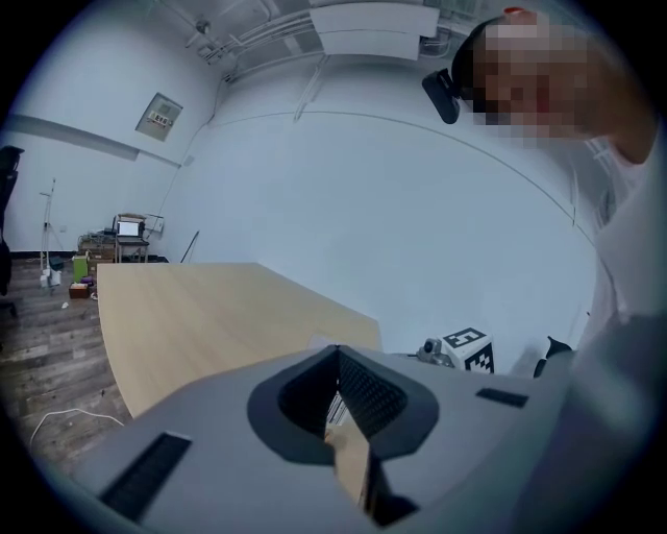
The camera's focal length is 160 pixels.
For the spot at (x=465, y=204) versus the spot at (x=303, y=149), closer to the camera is the spot at (x=465, y=204).
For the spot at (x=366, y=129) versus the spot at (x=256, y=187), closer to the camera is the spot at (x=366, y=129).
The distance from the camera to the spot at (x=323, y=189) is 100.2 cm.
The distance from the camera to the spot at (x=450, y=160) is 76.1 cm.
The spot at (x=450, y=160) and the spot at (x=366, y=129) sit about 61.3 cm from each other.
